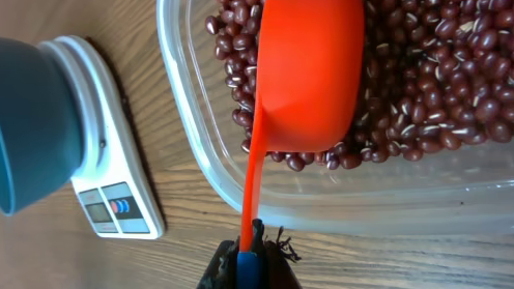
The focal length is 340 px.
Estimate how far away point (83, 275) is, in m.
0.542
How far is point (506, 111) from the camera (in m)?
0.096
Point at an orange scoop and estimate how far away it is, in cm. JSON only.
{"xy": [311, 28], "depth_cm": 9.4}
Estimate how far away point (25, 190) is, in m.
0.271
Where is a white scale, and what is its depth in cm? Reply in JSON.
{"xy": [109, 179], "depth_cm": 33.5}
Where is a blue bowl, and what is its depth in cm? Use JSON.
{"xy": [9, 87], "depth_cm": 25.1}
